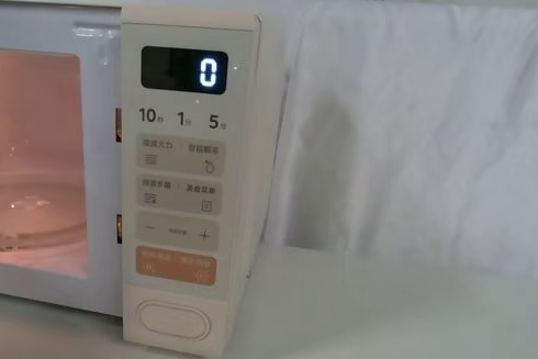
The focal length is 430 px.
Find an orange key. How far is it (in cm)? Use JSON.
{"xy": [177, 266], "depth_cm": 30.5}
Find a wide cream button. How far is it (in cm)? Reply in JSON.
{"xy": [175, 322], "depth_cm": 32.6}
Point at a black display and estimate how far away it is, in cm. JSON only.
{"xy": [186, 70], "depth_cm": 25.3}
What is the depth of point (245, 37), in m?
0.242
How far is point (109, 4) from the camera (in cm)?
25.2
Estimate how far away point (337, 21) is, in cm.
53.5
